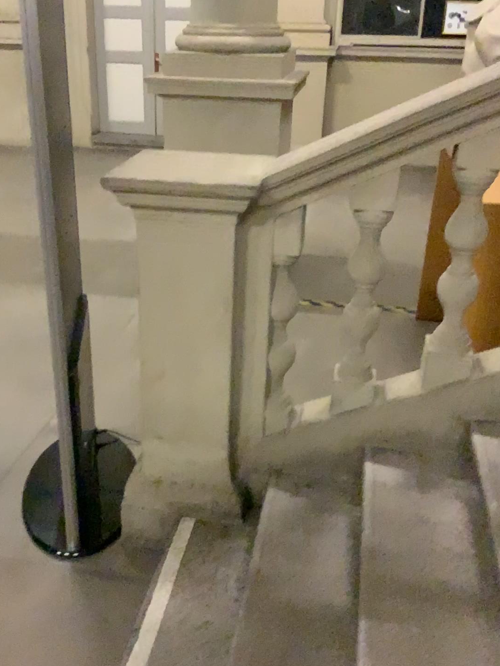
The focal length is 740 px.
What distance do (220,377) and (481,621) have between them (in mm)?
1019

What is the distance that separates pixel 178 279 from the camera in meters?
2.21

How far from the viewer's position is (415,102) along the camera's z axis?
78.6 inches

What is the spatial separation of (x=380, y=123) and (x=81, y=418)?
1.31 m

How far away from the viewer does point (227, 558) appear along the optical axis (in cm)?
230

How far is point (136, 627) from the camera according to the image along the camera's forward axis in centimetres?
218

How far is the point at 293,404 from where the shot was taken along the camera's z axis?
2.50 m

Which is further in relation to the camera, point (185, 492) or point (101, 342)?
point (101, 342)

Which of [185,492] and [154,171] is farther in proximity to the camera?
[185,492]

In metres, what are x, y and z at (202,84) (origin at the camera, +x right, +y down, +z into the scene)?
(-0.28, -1.45, 4.33)

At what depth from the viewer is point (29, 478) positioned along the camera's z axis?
2.81 m

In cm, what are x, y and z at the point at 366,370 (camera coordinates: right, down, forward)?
(57, 18, 367)

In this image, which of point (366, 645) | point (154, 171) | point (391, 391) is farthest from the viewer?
point (391, 391)

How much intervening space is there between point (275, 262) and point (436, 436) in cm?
75

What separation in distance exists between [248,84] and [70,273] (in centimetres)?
201

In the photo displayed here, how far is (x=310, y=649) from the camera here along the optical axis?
180cm

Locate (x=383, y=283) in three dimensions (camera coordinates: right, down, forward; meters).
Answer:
(0.85, -0.32, 4.77)

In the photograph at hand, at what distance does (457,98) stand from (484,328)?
1150 millimetres

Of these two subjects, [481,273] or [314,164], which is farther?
[481,273]

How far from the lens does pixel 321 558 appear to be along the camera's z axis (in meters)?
2.08

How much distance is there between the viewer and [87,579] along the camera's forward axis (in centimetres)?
239

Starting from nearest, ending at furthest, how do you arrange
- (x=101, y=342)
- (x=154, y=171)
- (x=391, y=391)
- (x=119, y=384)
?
(x=154, y=171)
(x=391, y=391)
(x=119, y=384)
(x=101, y=342)

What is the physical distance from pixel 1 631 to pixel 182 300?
112 centimetres
